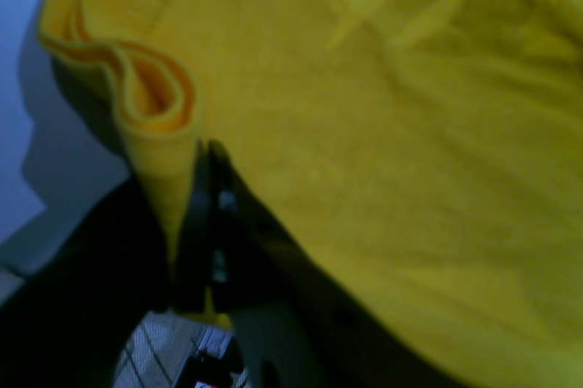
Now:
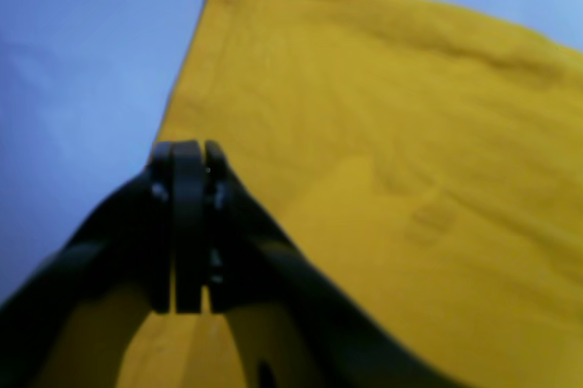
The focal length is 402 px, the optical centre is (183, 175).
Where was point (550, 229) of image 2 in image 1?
out of view
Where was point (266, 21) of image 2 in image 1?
out of view
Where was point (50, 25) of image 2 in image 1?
out of view
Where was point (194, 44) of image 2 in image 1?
out of view
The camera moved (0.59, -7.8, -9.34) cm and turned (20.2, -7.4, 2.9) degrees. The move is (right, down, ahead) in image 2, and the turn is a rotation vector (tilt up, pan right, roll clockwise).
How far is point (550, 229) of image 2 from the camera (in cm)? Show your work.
Same point in image 1: out of view, so can't triangulate
Depth by eye ≈ 23.2 cm
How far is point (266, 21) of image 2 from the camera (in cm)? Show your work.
Same point in image 1: out of view, so can't triangulate
Depth by eye ≈ 27.1 cm
